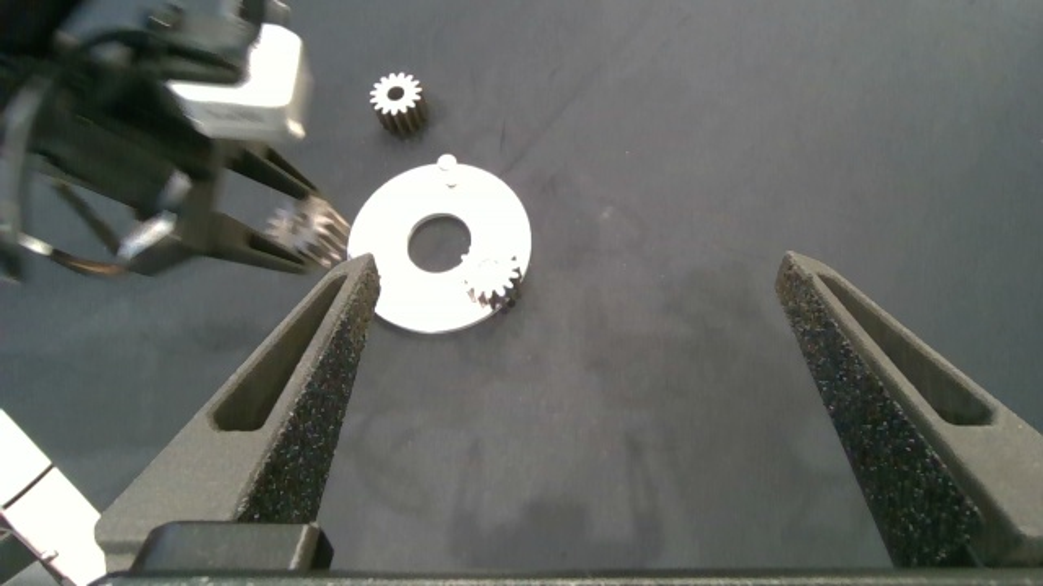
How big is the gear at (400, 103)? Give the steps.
Actual size ≈ 4.9 cm
Endpoints: (387, 77), (414, 131)
Apparent size = √((414 - 387)² + (131 - 77)²) = 60 px
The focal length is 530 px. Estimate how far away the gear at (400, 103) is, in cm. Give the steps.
Distance = focal length · actual size / apparent size = 530 · 4.9 / 60 = 43.3 cm
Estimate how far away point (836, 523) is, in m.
0.325
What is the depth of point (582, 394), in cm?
36.0
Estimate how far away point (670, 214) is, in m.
0.402
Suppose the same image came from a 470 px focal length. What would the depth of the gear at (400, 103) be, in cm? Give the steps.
Distance = focal length · actual size / apparent size = 470 · 4.9 / 60 = 38.4 cm
